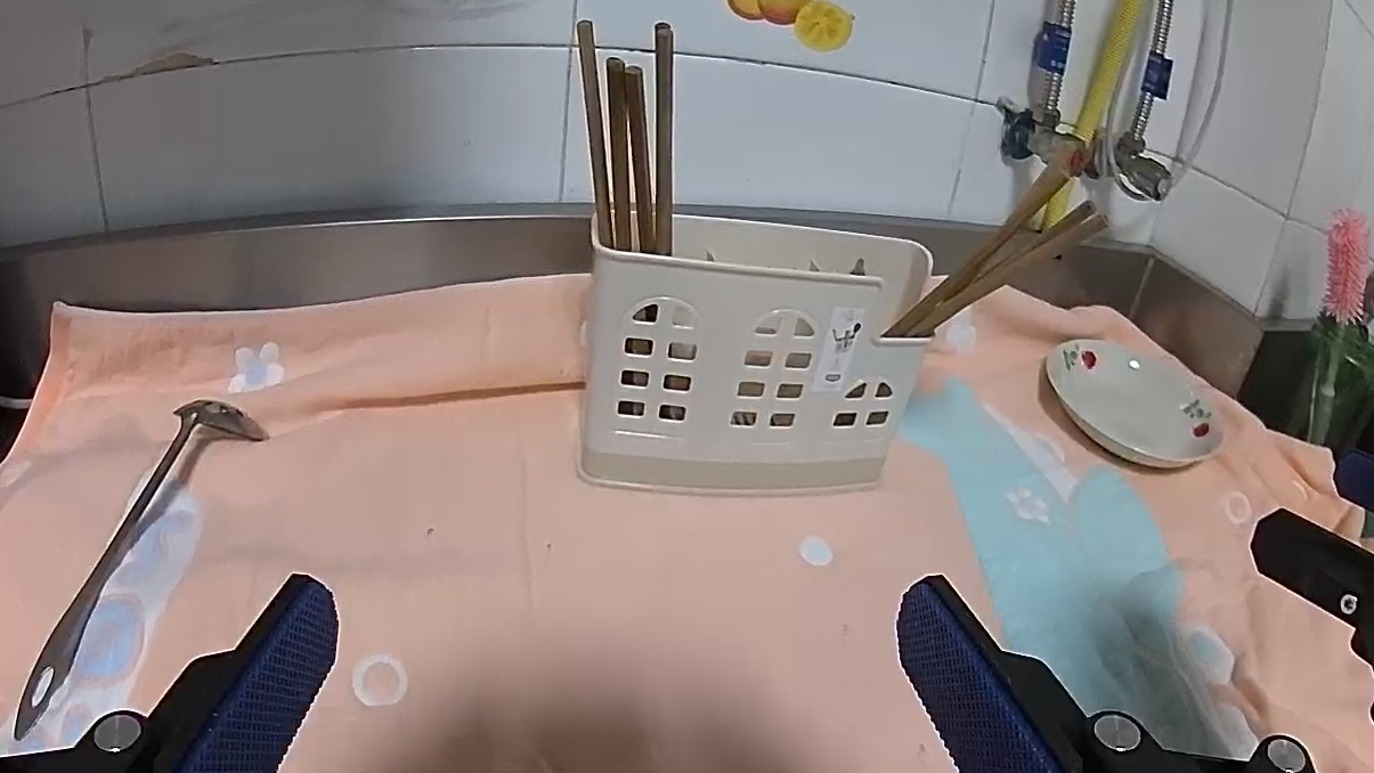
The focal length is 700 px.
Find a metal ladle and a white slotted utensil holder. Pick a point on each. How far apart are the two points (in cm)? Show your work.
Metal ladle: pixel (220, 416), depth ≈ 36.6 cm
White slotted utensil holder: pixel (746, 365), depth ≈ 35.9 cm
Difference across the image ≈ 30.1 cm
Depth difference = 36.6 − 35.9 = 0.7 cm
Total distance = √(difference across the image² + depth difference²) = √(30.1² + 0.7²) = 30.1 cm
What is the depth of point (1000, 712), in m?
0.07
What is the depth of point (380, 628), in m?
0.30
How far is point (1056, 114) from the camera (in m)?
0.46
